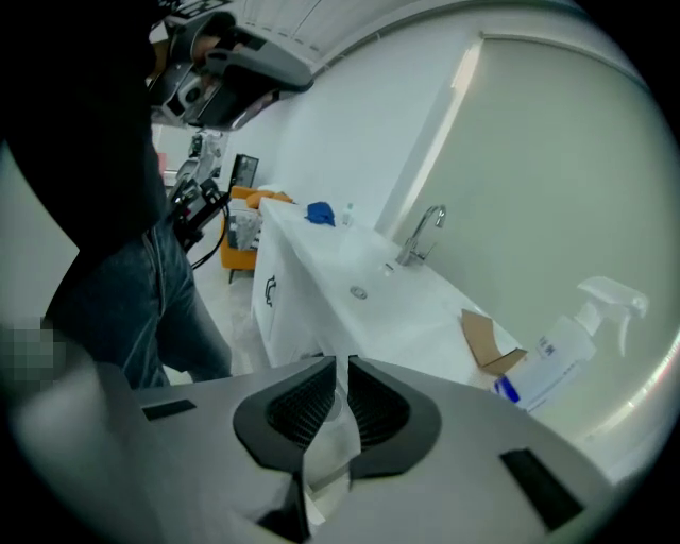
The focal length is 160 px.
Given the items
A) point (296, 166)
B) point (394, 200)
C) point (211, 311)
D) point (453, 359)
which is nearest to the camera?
point (453, 359)

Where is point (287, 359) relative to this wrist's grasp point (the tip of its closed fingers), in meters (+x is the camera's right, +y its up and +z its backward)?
(-0.172, -0.226, -0.386)

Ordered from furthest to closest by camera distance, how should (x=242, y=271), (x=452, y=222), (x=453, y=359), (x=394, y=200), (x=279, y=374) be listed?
(x=242, y=271), (x=394, y=200), (x=452, y=222), (x=453, y=359), (x=279, y=374)

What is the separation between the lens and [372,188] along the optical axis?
80.7 cm

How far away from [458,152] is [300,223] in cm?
87.0

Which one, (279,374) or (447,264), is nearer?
(279,374)

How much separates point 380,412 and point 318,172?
1601 millimetres

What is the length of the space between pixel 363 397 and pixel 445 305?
50.1cm

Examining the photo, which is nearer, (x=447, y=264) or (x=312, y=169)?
(x=447, y=264)

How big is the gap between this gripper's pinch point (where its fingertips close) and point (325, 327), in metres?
0.131

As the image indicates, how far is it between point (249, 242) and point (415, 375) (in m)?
1.236

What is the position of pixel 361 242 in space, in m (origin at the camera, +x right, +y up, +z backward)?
(0.103, 0.165, -0.730)

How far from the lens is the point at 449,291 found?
1.616 feet

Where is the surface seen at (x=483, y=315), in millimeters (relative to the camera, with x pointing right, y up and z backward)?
(467, -120, -403)

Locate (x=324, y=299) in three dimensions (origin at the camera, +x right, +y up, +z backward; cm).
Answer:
(-2.3, -3.2, -23.8)

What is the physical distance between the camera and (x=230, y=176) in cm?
284.4

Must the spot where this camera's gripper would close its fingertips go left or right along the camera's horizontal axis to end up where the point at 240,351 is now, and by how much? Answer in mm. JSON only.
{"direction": "left", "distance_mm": 583}

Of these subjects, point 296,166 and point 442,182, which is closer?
point 442,182

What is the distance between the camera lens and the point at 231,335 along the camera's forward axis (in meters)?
0.854

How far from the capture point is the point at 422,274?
1.856 ft

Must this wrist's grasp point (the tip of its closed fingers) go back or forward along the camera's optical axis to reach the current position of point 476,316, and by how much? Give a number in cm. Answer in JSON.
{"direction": "forward", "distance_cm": 28.3}

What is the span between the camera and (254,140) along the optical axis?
2582 millimetres

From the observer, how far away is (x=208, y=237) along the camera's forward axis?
154.2 cm

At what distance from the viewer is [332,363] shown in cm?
9.6

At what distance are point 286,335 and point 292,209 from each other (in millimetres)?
569

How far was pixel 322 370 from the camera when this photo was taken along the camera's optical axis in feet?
0.283

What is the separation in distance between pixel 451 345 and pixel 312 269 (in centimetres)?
34.0
